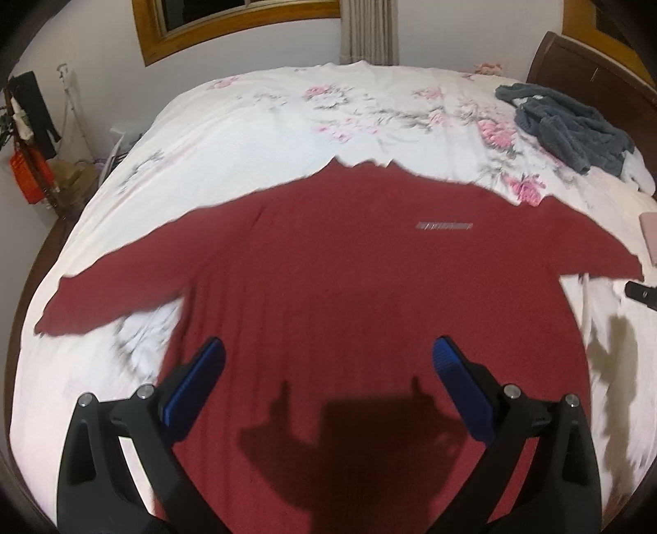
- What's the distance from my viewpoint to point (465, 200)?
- About 34.5 cm
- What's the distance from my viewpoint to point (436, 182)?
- About 37.2 cm
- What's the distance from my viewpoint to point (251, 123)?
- About 57.3 cm
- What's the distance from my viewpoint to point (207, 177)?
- About 43.7 cm
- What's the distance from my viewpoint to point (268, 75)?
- About 83.9 cm
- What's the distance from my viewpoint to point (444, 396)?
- About 18.4 cm
